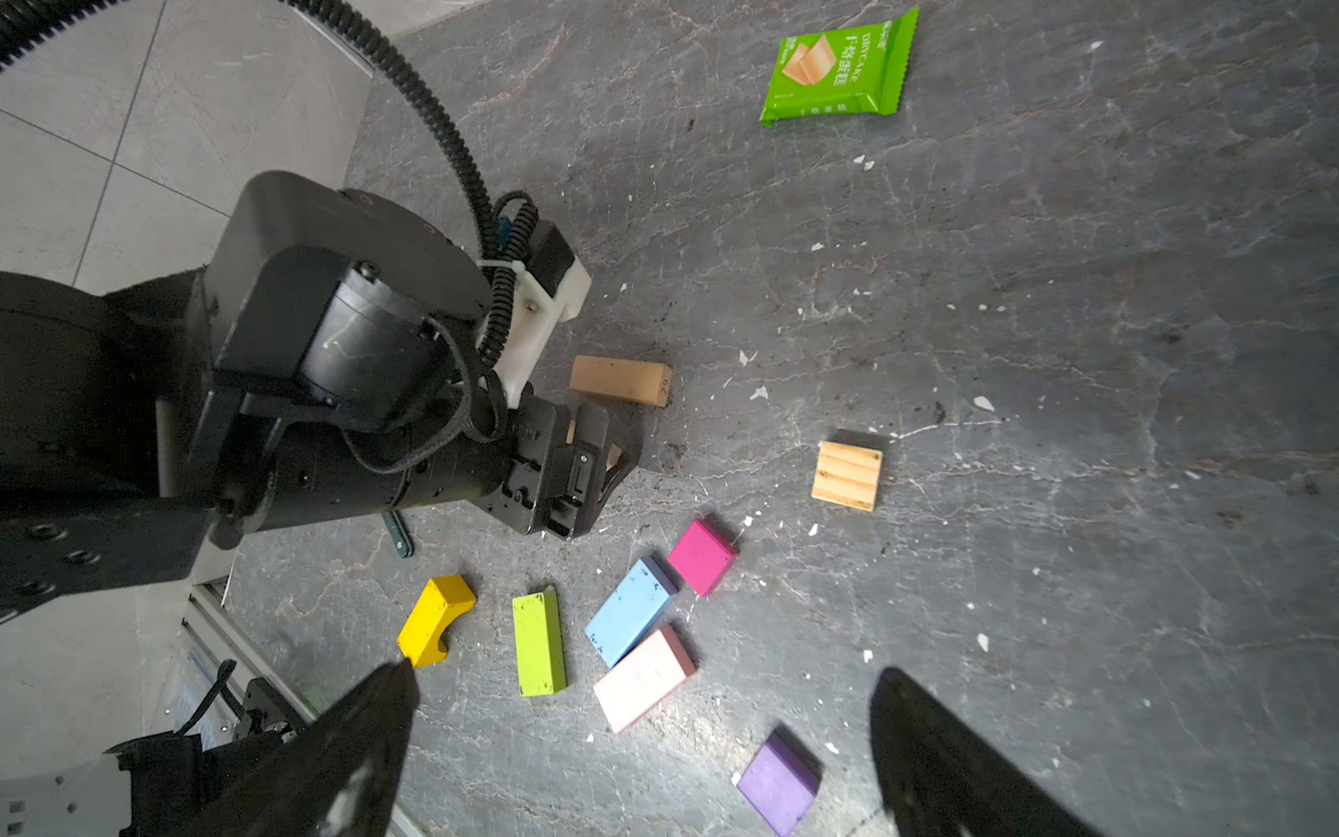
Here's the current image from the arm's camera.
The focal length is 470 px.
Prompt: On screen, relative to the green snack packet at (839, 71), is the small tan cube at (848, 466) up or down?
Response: down

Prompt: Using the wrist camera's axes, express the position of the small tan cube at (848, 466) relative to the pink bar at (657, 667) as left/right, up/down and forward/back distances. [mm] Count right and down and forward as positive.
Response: +98, -112, -30

